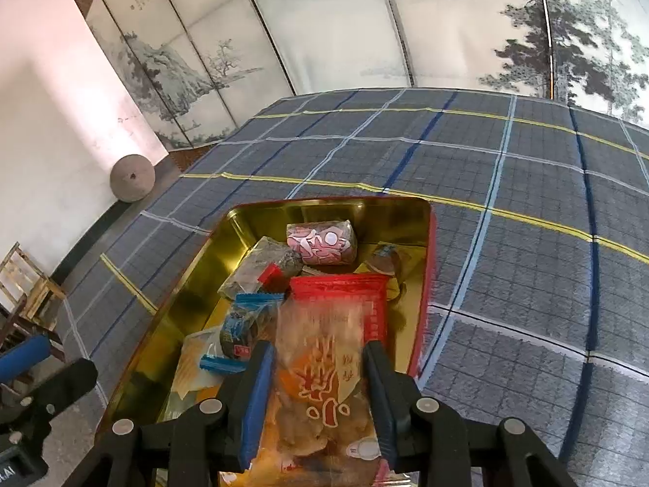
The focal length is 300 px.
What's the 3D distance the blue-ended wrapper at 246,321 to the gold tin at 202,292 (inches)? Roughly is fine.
3 inches
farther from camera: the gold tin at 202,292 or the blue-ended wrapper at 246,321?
the gold tin
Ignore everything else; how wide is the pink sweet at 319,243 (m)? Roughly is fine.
0.03 metres
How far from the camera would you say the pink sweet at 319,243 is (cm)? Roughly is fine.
22 centimetres
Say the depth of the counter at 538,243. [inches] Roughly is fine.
7 inches
